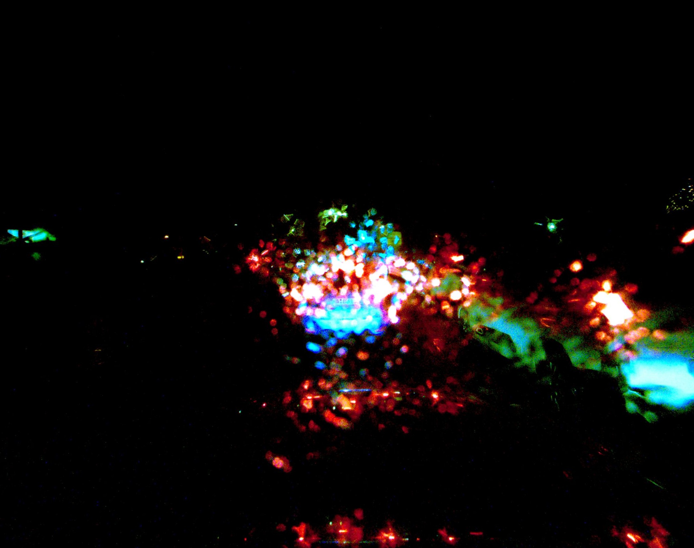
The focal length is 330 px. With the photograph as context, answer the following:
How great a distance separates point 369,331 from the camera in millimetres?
5699

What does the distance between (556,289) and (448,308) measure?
21.6ft

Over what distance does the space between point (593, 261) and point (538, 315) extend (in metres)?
0.88

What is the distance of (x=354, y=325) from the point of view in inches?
223

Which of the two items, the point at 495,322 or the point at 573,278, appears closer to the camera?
the point at 573,278

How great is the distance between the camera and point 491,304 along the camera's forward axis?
469cm

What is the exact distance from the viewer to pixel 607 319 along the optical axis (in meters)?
2.58

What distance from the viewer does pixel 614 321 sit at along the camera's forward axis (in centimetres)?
258

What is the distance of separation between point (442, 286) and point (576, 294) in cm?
694

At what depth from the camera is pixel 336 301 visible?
226 inches

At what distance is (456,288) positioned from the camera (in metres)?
9.71

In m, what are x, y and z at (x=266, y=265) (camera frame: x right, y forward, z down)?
(-10.01, 41.98, -1.08)

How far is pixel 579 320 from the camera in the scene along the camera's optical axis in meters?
2.77

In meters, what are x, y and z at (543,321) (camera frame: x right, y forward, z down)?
(2.02, 3.35, 0.48)

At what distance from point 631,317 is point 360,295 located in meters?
3.81

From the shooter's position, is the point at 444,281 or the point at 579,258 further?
the point at 444,281

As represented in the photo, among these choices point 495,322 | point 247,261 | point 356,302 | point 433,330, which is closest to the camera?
point 495,322

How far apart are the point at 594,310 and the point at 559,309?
1.49ft

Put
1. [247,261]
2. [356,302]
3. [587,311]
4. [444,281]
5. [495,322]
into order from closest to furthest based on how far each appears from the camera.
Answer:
[587,311]
[495,322]
[356,302]
[444,281]
[247,261]

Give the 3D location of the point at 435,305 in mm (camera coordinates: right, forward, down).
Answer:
(2628, 9828, 922)

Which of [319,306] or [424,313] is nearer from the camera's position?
[319,306]

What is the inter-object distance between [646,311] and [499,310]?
195 centimetres

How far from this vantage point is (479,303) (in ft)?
17.4
